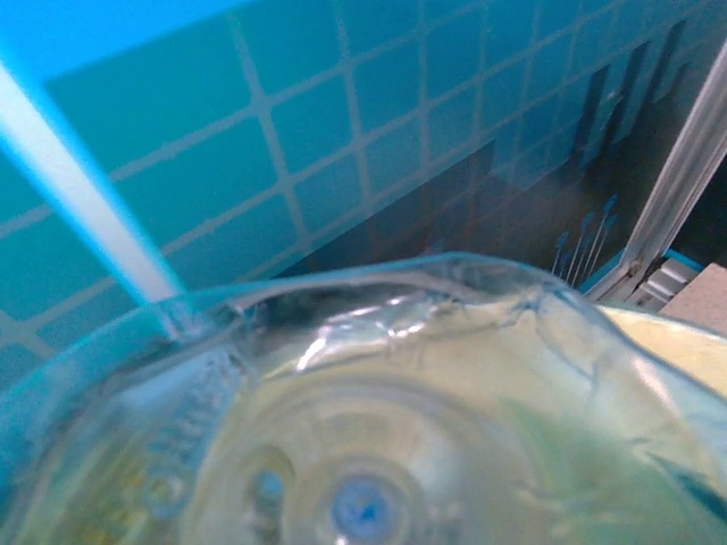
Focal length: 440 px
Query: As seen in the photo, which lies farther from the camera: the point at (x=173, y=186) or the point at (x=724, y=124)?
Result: the point at (x=724, y=124)
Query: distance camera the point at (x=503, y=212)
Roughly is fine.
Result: 12 in
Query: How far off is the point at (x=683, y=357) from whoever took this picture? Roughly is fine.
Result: 6 in
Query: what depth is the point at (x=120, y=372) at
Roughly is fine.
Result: 6 in
